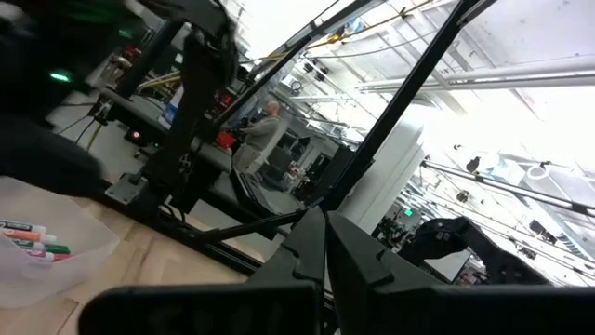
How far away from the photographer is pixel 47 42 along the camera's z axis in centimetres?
20.0

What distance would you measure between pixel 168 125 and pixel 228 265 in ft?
1.589

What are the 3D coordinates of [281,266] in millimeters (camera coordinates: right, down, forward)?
(-4, 21, 65)

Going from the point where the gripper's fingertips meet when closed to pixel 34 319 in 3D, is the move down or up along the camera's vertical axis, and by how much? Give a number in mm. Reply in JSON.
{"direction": "down", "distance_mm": 139}

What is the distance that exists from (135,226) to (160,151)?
165 mm

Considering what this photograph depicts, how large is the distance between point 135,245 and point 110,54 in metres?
0.437

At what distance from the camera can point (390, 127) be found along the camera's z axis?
0.737 metres

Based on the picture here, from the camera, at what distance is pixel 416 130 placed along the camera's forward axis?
398.9 centimetres

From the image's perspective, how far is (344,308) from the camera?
0.261 feet

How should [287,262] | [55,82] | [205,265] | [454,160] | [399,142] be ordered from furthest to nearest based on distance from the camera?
[454,160] > [399,142] > [205,265] > [55,82] > [287,262]

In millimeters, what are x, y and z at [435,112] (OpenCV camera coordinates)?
(1823, -780, 4043)

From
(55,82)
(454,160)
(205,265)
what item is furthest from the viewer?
(454,160)

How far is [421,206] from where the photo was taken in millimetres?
5161

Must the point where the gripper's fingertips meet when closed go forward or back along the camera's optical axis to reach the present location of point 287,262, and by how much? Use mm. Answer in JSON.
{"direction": "back", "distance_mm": 43}

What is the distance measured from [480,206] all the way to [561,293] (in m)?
5.680

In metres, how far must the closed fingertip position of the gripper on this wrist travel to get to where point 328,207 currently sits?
0.626

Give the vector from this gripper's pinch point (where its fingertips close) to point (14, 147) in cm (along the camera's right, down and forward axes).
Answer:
(-16.3, -3.1, 5.0)

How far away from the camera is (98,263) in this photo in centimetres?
40.3

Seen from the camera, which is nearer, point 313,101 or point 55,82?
point 55,82

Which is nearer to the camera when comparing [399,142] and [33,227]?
[33,227]

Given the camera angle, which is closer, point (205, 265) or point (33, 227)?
point (33, 227)

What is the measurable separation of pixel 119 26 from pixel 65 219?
13.66 inches

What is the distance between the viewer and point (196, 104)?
1.748 ft

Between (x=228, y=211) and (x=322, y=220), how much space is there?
0.981 meters

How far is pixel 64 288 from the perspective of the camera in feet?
1.219

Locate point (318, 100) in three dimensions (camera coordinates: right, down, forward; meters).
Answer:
(0.311, -1.180, 5.158)

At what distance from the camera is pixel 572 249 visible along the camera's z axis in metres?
4.357
